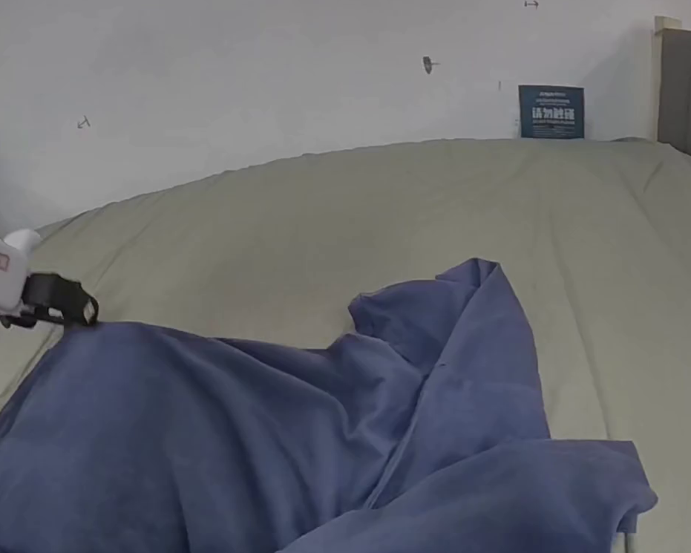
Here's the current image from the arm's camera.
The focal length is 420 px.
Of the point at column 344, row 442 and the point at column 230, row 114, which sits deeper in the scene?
the point at column 230, row 114
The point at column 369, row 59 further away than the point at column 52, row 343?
yes
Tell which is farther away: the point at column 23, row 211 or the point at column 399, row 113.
the point at column 23, row 211
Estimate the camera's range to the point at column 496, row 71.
roughly 37.8 inches
